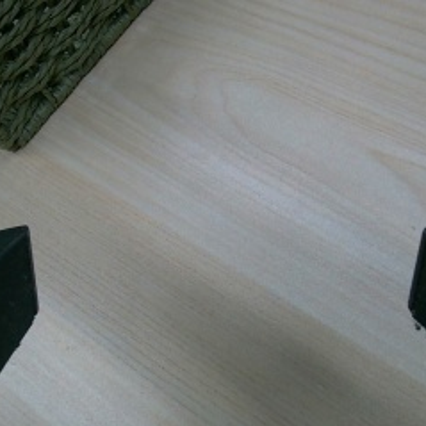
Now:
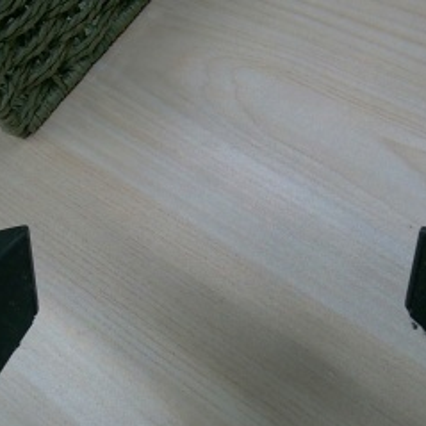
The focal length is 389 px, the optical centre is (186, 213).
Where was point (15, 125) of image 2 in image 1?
[4, 139]
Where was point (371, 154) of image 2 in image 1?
[359, 165]
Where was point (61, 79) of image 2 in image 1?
[51, 93]
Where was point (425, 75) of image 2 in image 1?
[411, 86]
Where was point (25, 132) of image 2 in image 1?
[15, 146]
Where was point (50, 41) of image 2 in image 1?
[39, 56]
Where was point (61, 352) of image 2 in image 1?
[50, 367]
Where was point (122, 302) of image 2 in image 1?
[111, 316]
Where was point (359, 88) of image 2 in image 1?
[346, 99]
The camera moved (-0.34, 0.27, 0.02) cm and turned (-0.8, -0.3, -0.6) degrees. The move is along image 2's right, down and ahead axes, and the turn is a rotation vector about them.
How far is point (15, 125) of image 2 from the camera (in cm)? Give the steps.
Match in image 1: (4, 139)
Lens distortion: small
Corrected for the turn = (4, 139) rotated by (0.8, 0.3, 0.6) degrees = (7, 132)
Shift in x = 7 − 15 = -8 px, too small to triangulate
Estimated depth ≈ 15.8 cm
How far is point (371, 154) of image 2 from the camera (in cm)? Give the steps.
Match in image 1: (359, 165)
Lens distortion: small
Corrected for the turn = (359, 165) rotated by (0.8, 0.3, 0.6) degrees = (362, 161)
Shift in x = 362 − 371 = -9 px, too small to triangulate
Estimated depth ≈ 14.6 cm
